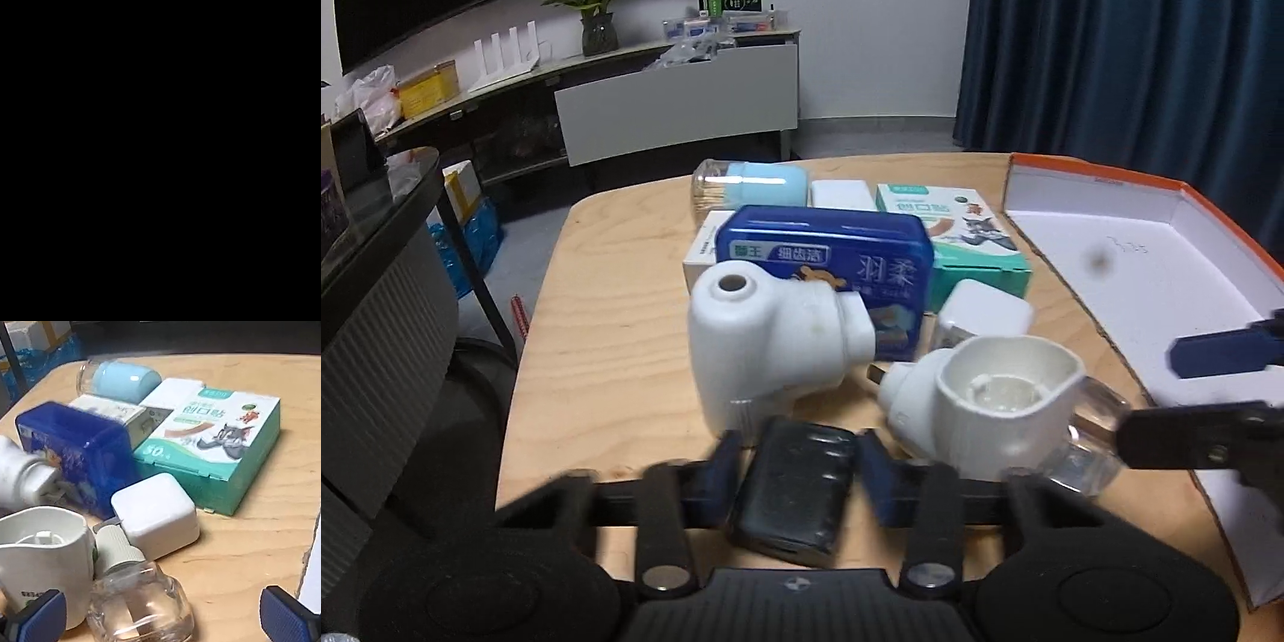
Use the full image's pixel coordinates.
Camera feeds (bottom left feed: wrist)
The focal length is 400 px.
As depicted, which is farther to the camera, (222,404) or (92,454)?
(222,404)

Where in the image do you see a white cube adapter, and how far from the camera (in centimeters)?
(155, 514), 21.3 centimeters

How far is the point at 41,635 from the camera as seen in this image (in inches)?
4.01

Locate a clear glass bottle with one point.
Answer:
(139, 617)

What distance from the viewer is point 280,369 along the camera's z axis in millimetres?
376

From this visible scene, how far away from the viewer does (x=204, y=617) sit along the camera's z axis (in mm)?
191

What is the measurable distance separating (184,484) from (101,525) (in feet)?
0.18

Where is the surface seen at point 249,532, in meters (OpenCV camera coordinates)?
(0.051, 0.030, 0.227)

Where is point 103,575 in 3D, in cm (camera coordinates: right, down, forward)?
(-2.8, 4.6, 19.1)

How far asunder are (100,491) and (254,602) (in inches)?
4.38

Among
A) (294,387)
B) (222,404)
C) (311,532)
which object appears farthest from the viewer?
(294,387)

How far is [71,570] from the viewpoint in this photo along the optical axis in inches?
7.23

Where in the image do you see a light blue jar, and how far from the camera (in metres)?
(120,378), 0.330 metres

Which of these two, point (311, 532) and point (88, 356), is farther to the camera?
point (88, 356)

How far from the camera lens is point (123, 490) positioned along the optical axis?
0.767 ft

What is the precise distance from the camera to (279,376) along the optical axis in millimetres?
367

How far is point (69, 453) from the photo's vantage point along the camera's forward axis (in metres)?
0.24

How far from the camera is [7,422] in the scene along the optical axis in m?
0.40

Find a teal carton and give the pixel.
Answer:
[208, 444]

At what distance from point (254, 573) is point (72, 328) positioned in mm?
1575

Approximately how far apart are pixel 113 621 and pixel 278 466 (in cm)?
15.9
